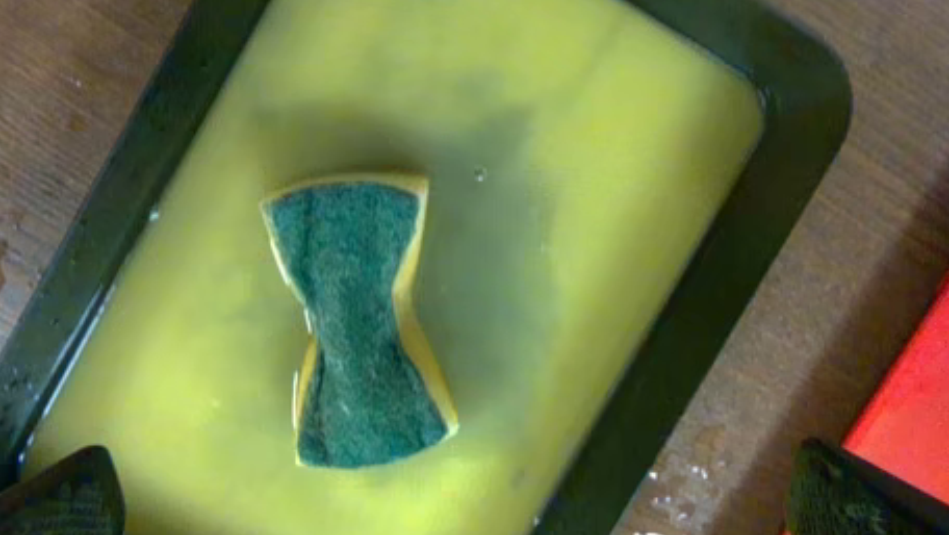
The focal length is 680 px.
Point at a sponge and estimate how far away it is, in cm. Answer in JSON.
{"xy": [371, 409], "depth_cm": 21.4}
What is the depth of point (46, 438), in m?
0.231
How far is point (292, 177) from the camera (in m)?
0.233
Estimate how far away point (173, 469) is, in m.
0.238
